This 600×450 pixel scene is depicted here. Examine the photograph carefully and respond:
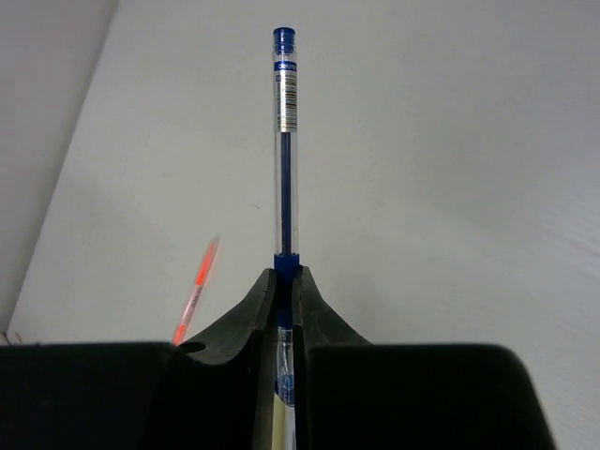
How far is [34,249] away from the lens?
613mm

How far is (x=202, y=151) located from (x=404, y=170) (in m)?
0.220

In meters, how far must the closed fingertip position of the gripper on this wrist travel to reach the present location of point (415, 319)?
0.144

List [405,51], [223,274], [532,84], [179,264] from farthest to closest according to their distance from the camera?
[179,264] > [223,274] > [405,51] > [532,84]

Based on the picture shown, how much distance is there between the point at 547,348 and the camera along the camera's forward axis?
8.43 inches

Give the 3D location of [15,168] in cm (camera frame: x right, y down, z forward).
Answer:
(-42.8, -8.9, 54.7)

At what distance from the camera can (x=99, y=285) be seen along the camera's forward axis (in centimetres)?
47.7

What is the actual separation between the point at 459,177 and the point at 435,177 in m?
0.016

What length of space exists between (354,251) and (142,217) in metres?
0.277

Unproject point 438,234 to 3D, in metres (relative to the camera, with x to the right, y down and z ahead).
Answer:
(0.093, 0.005, 0.253)

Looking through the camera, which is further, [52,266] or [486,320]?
[52,266]

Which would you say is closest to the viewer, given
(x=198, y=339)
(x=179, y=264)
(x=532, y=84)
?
(x=198, y=339)

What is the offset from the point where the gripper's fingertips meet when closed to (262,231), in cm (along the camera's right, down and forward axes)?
(-3.1, -1.6, 18.8)

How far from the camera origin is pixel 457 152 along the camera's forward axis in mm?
251

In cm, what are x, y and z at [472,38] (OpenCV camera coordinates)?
(11.7, -13.0, 25.2)

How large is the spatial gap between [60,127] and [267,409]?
0.638 meters

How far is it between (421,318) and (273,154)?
0.617ft

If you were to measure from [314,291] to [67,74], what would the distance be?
60.3 centimetres

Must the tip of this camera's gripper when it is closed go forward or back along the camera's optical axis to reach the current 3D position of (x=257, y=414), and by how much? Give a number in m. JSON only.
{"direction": "back", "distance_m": 0.086}

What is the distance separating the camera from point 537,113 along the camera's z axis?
22.7cm

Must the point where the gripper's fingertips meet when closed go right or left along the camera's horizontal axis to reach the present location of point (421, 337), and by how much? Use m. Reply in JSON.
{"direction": "right", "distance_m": 0.087}

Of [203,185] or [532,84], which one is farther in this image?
[203,185]

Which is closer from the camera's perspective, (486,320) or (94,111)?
(486,320)

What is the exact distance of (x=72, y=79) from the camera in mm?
549

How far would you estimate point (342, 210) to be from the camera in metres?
0.295

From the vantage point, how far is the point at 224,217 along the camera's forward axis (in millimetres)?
364

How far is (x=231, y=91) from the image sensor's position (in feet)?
1.228
